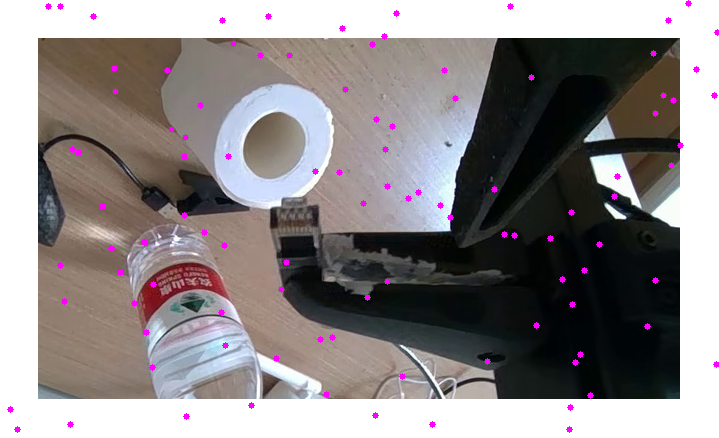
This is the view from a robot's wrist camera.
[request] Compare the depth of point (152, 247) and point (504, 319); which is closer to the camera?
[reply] point (504, 319)
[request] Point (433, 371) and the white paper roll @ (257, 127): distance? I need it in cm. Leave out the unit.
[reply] 49.3
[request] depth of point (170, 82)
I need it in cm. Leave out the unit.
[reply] 32.8
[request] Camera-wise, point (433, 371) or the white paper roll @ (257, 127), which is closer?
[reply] white paper roll @ (257, 127)
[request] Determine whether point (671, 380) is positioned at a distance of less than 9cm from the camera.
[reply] No
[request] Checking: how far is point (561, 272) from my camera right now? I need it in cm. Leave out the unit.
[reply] 16.3
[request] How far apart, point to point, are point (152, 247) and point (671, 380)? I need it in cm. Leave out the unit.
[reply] 33.6
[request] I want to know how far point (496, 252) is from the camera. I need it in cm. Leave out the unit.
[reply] 16.4
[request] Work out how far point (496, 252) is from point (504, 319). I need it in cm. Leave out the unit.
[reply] 2.1
